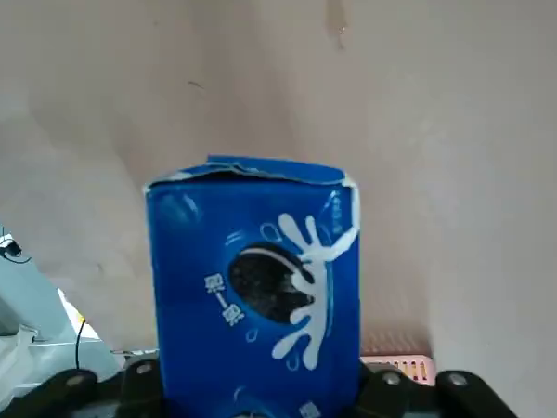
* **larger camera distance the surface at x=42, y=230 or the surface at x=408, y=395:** the surface at x=42, y=230
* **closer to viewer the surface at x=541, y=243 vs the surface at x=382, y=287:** the surface at x=541, y=243
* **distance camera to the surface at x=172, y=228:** 3.3 inches
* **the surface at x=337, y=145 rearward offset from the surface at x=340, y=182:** 16.8 inches
